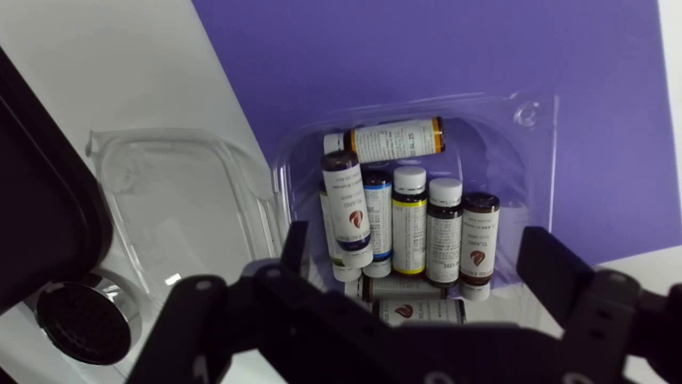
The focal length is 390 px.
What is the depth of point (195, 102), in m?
0.284
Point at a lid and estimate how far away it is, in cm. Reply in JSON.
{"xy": [193, 214], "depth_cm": 32.0}
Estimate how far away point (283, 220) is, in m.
0.309
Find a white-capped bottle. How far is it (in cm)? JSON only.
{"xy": [411, 195], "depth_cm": 26.0}
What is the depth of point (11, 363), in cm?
42.6
